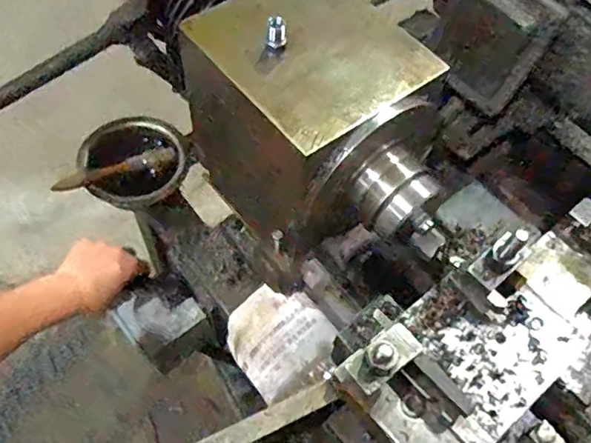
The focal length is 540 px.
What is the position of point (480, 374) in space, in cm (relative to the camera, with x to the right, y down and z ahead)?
(14.2, 11.7, 41.5)

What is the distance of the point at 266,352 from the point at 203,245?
16.4 centimetres

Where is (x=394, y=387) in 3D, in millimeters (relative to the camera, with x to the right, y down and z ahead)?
(74, 124, 405)

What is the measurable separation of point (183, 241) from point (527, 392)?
1.452ft

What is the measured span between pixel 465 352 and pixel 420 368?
42 millimetres

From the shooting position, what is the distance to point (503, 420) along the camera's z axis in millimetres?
398

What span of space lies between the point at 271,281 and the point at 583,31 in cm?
41.8

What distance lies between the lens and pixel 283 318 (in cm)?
61.5

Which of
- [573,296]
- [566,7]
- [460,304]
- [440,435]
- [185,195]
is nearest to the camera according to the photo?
[440,435]

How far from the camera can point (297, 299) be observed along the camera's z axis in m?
0.61

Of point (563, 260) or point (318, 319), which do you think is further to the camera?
point (318, 319)

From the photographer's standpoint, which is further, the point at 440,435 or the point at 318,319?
the point at 318,319

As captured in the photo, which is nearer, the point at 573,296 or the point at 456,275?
the point at 456,275

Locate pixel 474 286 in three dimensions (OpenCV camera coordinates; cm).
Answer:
(14.4, 5.2, 43.6)

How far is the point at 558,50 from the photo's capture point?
1.913ft

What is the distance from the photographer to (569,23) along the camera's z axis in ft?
1.86

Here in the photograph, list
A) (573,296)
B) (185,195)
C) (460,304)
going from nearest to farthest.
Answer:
(460,304)
(573,296)
(185,195)

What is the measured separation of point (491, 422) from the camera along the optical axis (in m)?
0.40

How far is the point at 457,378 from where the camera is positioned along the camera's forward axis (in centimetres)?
41.2

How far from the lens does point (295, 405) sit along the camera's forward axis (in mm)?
409

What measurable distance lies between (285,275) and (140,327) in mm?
254

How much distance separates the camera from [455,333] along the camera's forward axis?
0.43m

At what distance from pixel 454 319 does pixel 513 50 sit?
1.076 feet
